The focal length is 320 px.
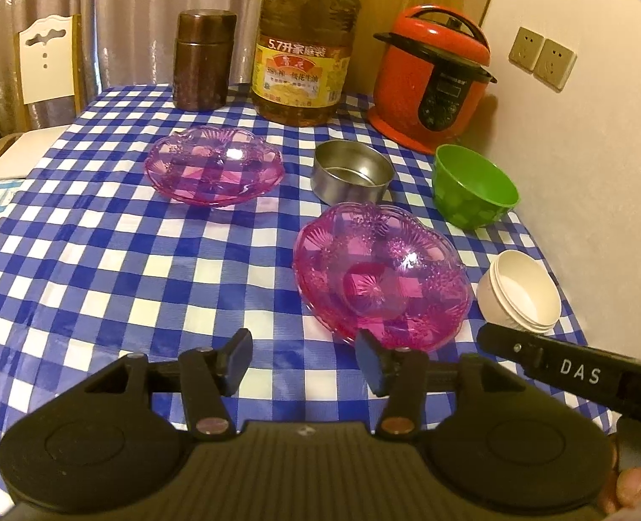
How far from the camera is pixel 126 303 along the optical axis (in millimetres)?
258

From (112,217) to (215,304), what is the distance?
179 millimetres

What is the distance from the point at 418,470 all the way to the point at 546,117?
24.81 inches

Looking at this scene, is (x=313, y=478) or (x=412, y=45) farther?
(x=412, y=45)

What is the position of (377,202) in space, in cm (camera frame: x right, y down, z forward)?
(7.8, -7.8, 41.9)

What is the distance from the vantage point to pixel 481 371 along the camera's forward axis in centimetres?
8.5

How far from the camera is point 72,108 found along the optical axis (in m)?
1.136

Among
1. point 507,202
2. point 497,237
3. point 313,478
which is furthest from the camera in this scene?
point 497,237

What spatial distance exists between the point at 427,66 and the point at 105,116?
0.595 meters

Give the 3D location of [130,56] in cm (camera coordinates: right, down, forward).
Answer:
(-91.9, -100.5, 109.3)

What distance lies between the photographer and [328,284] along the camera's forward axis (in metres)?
0.317

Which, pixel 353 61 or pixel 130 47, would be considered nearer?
pixel 353 61

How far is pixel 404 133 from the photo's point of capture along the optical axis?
558 mm

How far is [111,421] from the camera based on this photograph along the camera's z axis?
52mm

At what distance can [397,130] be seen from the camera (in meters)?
0.564

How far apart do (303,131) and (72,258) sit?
422 millimetres

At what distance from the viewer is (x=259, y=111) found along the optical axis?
534 millimetres

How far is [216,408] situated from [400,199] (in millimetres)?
432

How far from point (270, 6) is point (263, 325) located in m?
0.476

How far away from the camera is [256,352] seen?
263 millimetres

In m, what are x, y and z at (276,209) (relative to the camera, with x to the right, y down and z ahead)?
(-0.055, -0.063, 0.383)

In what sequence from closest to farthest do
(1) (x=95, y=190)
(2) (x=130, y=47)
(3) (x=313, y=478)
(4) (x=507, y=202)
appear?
(3) (x=313, y=478), (1) (x=95, y=190), (4) (x=507, y=202), (2) (x=130, y=47)

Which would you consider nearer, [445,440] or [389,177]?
[445,440]
